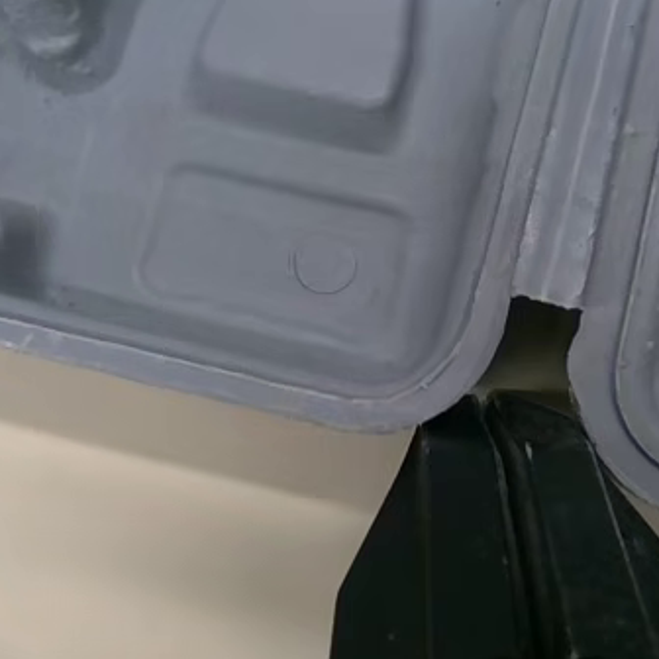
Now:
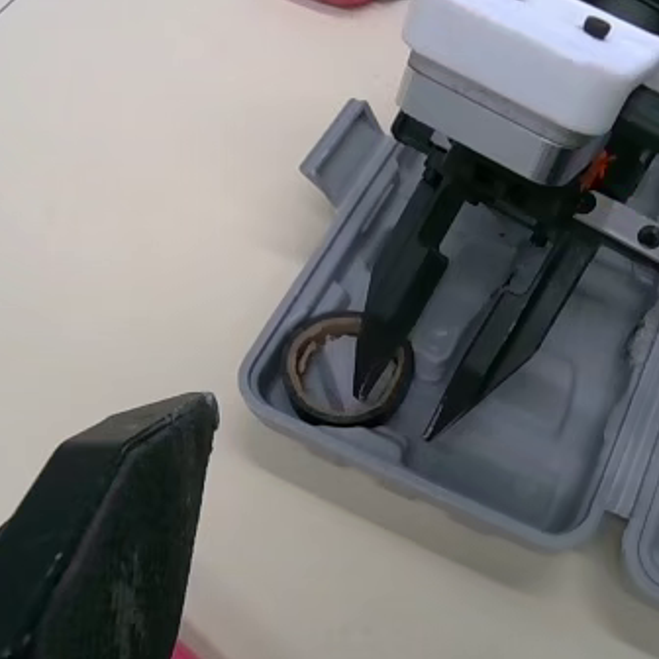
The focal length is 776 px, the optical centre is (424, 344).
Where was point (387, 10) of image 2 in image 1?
out of view
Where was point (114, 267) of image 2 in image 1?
out of view
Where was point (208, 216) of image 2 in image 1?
out of view
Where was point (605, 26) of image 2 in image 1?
out of view
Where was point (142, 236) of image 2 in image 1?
out of view
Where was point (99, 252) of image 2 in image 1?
out of view
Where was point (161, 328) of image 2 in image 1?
out of view
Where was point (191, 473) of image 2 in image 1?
on the gripper
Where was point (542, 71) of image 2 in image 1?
out of view
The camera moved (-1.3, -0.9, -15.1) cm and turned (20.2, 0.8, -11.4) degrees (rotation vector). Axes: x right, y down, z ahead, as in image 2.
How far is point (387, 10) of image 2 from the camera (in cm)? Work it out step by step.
In image 1: out of view, so can't triangulate
Estimated depth ≈ 36.1 cm
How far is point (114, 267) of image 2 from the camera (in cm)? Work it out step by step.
In image 1: out of view, so can't triangulate
Estimated depth ≈ 28.3 cm
